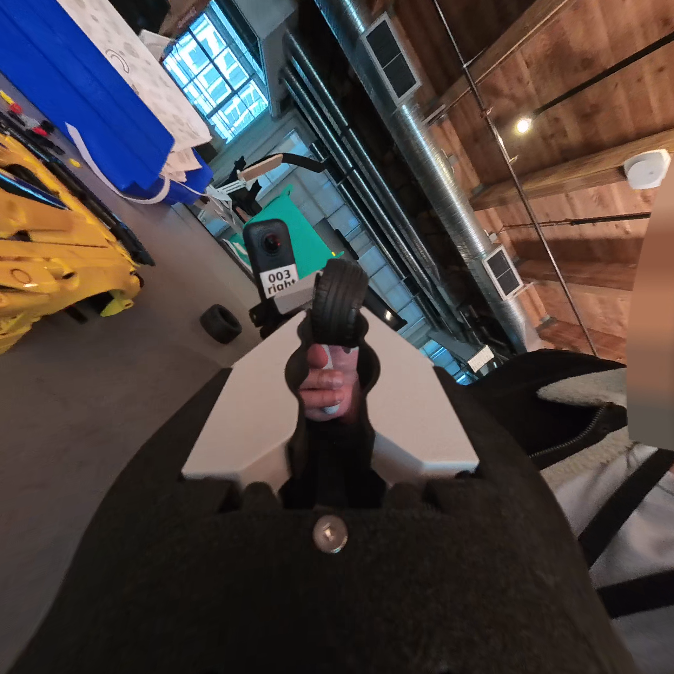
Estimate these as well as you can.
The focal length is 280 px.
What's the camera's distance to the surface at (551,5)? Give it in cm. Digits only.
180.2
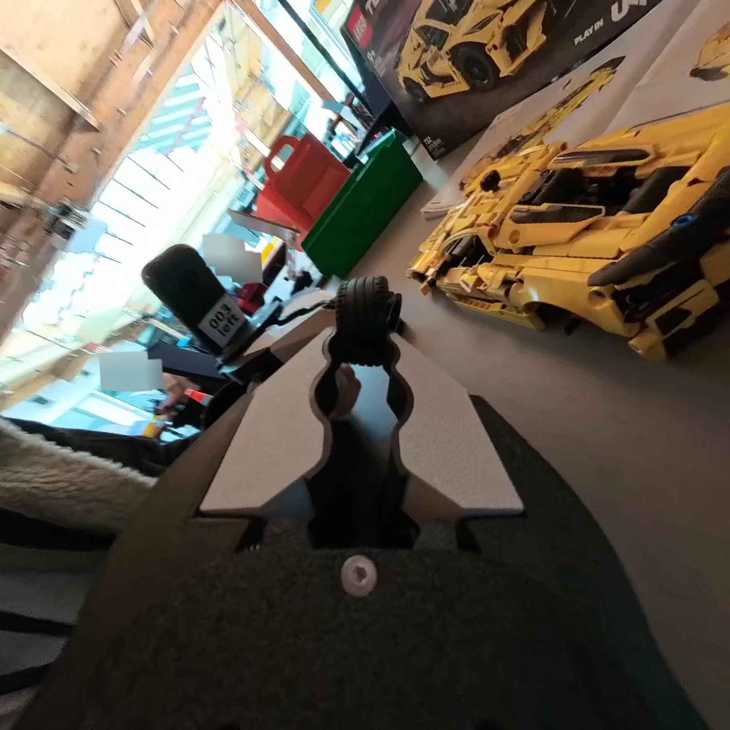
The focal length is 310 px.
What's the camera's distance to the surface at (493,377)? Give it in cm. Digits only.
21.5
